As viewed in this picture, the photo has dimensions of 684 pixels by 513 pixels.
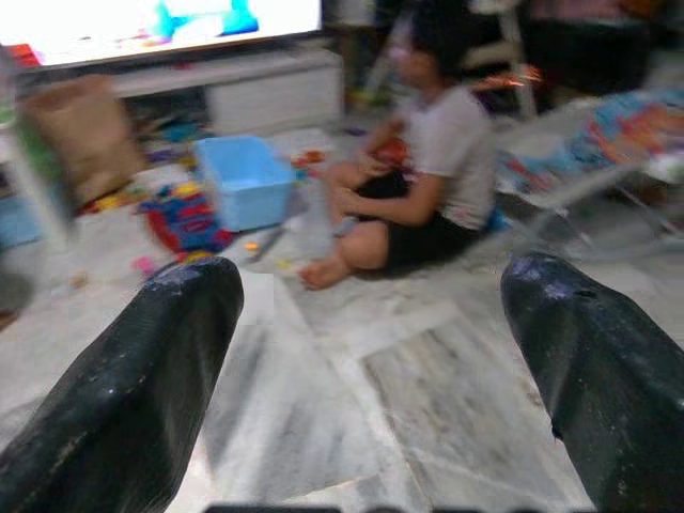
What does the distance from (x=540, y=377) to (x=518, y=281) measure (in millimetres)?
20

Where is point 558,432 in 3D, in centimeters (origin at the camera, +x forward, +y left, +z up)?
(8.3, -4.1, -3.4)

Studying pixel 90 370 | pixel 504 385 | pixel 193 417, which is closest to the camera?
pixel 90 370

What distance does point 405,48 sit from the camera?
3.563 feet

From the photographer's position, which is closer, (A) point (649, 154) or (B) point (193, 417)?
(B) point (193, 417)

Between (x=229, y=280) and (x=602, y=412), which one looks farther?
(x=229, y=280)

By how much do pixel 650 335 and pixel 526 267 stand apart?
31mm

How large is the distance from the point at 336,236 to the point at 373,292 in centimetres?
20.9

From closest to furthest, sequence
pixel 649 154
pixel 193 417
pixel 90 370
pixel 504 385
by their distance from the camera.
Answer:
pixel 90 370, pixel 193 417, pixel 504 385, pixel 649 154

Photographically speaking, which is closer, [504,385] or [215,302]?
[215,302]

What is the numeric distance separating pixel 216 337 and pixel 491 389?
1.00m

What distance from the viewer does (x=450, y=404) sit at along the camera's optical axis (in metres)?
0.95

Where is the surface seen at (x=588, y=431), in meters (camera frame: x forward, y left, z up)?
(0.073, -0.041, -0.029)

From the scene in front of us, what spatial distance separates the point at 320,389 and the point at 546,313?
946mm

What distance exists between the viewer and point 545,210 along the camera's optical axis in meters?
1.20

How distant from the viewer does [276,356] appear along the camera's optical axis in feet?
3.45

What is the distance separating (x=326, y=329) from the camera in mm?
1107

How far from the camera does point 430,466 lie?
85.5cm

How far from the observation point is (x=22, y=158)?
3.857ft

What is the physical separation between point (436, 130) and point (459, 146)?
0.229 ft

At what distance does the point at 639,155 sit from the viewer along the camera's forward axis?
1284 mm

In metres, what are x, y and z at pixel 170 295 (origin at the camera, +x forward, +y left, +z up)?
(0.074, 0.029, -0.007)

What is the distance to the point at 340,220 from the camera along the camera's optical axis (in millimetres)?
1314
